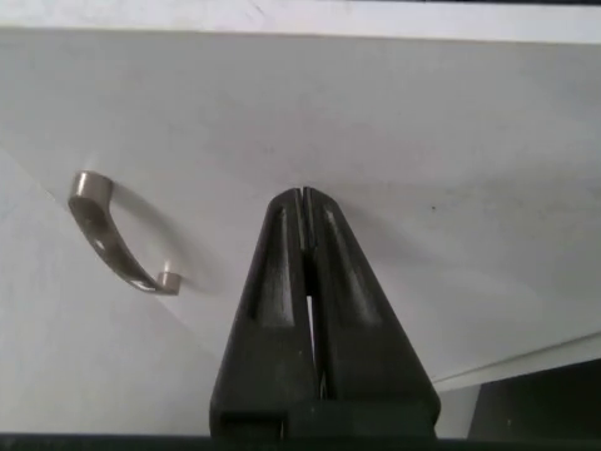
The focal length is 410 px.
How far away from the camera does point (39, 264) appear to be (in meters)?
0.919

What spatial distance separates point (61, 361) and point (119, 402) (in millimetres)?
160

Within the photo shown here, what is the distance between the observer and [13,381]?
798 millimetres

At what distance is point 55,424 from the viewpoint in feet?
2.504

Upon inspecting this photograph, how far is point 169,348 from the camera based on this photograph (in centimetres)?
82.2

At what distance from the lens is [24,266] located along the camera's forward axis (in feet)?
3.017

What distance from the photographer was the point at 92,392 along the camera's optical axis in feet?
2.597

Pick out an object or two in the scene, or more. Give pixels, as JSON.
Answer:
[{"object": "metal handle", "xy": [119, 238]}]

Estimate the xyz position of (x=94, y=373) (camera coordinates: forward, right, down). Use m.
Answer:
(0.808, -0.426, 0.306)

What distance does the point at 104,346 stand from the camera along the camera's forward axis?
2.738 ft

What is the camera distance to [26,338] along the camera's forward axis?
839 mm

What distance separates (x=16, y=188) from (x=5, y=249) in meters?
0.181

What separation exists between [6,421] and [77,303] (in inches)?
10.12

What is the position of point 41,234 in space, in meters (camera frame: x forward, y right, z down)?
(0.958, -0.640, 0.023)

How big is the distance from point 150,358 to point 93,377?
0.401 feet
